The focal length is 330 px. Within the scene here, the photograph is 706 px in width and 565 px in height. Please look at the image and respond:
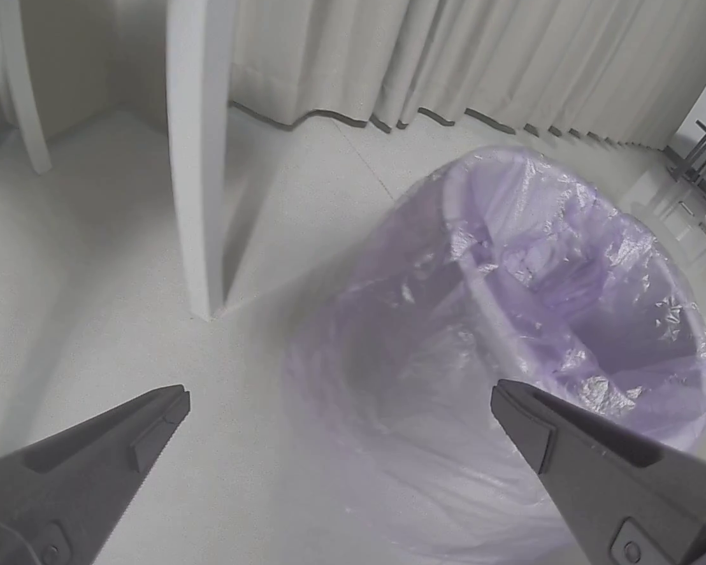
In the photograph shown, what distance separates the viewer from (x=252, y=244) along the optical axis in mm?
409

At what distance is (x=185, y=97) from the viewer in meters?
0.14

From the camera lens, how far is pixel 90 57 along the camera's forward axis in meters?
0.35

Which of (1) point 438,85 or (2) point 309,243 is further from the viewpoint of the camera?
(1) point 438,85

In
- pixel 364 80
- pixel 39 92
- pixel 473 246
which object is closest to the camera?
pixel 473 246

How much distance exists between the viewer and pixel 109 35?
0.35 meters

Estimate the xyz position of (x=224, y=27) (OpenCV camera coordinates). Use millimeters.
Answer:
(-63, -124, 124)

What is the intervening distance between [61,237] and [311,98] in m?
0.51

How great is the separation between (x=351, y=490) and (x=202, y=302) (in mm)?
223

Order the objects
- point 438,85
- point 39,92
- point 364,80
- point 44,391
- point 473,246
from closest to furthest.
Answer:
point 473,246 → point 44,391 → point 39,92 → point 364,80 → point 438,85

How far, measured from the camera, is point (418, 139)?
71.1 centimetres

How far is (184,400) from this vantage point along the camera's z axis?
0.312 feet

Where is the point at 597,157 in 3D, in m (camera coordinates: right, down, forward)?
(1.052, -0.489, 1.155)

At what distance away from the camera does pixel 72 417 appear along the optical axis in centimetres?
23.2

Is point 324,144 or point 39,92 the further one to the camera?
point 324,144

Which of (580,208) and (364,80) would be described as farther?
(364,80)

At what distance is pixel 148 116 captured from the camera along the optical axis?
17.73 inches

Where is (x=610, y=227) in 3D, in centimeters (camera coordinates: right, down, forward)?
(21.7, -3.8, 23.5)

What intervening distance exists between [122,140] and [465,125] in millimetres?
858

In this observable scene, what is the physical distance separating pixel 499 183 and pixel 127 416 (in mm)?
261

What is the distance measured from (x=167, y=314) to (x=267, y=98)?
0.42m

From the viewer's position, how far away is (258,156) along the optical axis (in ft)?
1.69

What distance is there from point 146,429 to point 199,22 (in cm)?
16.2
